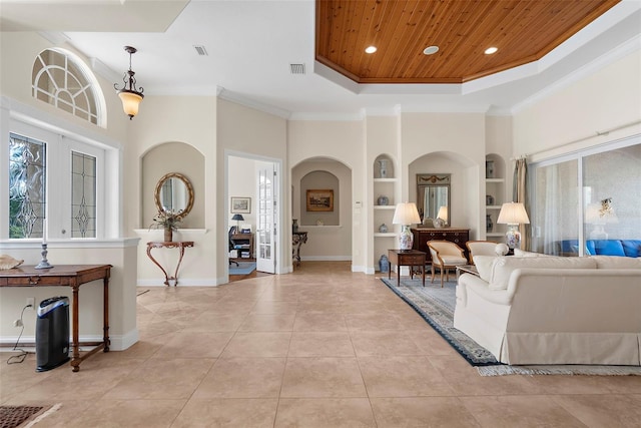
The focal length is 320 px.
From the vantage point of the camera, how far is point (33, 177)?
3.79 m

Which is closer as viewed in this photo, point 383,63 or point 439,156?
point 383,63

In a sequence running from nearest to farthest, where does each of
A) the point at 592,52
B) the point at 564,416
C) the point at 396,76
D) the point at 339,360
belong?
the point at 564,416 → the point at 339,360 → the point at 592,52 → the point at 396,76

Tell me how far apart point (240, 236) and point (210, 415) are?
6652mm

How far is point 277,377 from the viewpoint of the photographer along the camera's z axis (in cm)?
239

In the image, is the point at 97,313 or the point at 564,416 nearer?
the point at 564,416

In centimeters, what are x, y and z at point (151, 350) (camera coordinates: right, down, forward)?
(-156, 126, 292)

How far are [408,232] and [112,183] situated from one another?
509 cm

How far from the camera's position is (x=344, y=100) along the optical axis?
6.19 meters

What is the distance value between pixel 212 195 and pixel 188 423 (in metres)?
4.28

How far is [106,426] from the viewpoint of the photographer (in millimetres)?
1854

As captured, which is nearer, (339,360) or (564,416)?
(564,416)

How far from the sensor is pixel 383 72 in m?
5.62

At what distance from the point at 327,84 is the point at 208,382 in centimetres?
475

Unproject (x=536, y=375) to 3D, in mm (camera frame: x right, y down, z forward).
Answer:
(1641, 1226, 2408)

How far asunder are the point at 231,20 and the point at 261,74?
1.38 m

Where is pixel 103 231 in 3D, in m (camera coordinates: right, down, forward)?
(-3.50, 0.27, 5.11)

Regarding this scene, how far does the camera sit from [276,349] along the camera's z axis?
2910 millimetres

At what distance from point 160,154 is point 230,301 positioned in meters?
3.04

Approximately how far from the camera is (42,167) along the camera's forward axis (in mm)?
3936

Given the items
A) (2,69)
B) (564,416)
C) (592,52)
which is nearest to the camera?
(564,416)

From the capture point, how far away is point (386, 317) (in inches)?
150

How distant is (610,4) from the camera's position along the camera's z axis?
12.1ft
